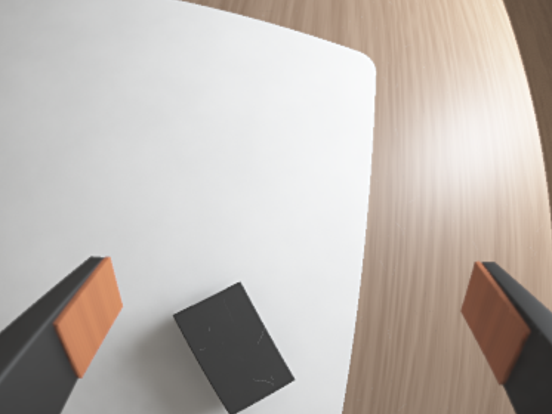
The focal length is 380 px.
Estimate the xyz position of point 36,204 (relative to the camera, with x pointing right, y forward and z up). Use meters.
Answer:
(-0.156, 0.211, 0.000)

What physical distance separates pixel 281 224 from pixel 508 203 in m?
0.225

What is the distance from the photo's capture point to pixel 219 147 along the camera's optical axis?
25.3 cm

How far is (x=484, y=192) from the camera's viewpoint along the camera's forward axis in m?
0.305

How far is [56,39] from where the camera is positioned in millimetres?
243

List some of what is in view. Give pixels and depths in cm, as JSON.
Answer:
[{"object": "box", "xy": [234, 348], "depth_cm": 19.8}]

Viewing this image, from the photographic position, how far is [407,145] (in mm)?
296

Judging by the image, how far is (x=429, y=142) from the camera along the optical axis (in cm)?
30.3

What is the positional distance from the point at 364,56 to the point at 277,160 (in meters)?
0.135

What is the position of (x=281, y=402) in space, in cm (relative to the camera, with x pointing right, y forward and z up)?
(0.3, 21.7, -12.5)

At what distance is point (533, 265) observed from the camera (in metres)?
0.301

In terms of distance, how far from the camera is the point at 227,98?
26.4cm

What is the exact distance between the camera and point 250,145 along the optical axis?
0.259 metres
